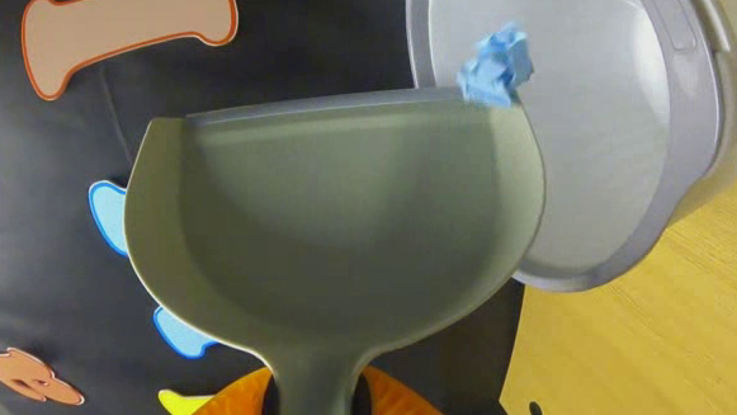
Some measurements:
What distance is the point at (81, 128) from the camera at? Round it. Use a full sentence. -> The z-distance from the camera to the point at (81, 128) is 0.42 meters.
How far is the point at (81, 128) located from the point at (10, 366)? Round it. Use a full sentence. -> The point at (10, 366) lies at a distance from the point at (81, 128) of about 0.58 meters.
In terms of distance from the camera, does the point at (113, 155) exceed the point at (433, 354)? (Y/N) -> N
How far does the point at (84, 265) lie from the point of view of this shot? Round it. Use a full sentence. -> In this image, the depth of the point at (84, 265) is roughly 0.47 meters.
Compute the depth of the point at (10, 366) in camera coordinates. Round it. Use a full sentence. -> The range from the camera to the point at (10, 366) is 0.49 meters.
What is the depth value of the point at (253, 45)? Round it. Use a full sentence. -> From the lens, the point at (253, 45) is about 0.47 meters away.
